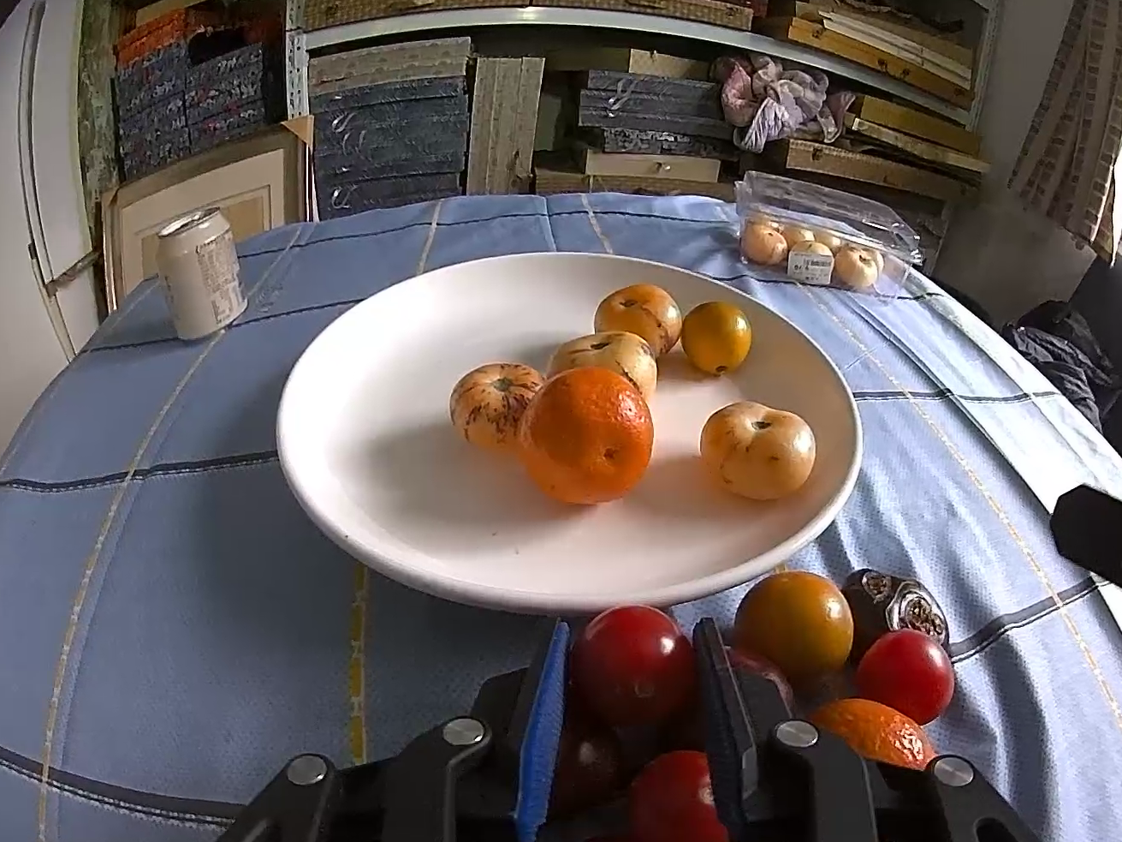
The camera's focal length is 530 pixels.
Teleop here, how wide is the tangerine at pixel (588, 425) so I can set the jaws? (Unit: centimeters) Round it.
5 cm
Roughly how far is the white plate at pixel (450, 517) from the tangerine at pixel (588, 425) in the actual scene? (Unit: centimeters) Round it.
6 cm
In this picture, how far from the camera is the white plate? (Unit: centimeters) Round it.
19 cm
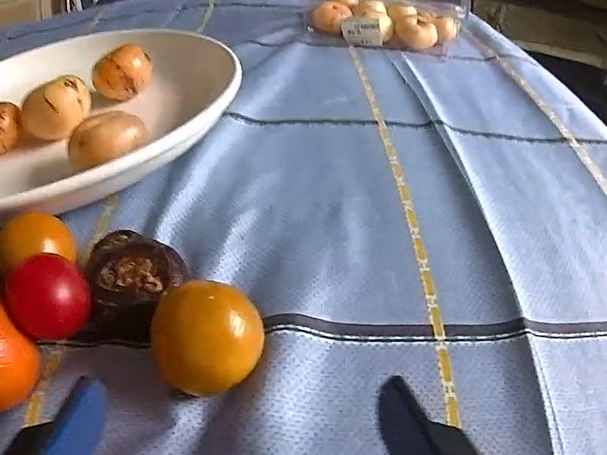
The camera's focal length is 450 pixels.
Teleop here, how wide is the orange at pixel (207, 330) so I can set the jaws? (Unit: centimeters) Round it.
4 cm
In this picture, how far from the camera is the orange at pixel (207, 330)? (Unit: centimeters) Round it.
14 cm
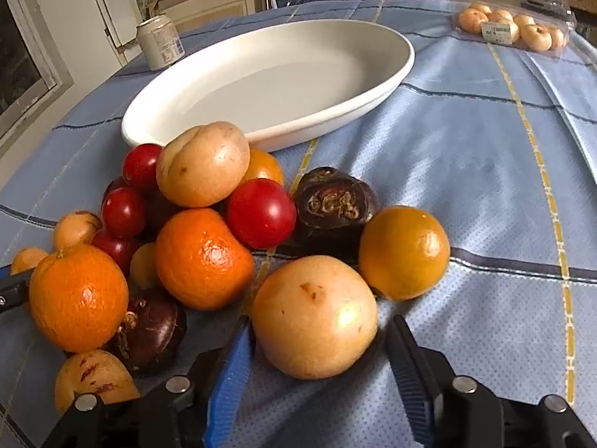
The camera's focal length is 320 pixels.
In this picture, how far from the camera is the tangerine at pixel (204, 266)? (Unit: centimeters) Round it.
12 cm
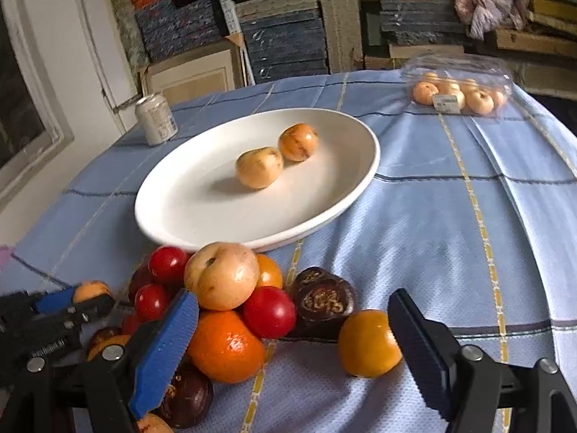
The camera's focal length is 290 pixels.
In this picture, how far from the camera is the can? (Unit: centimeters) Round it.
46 cm
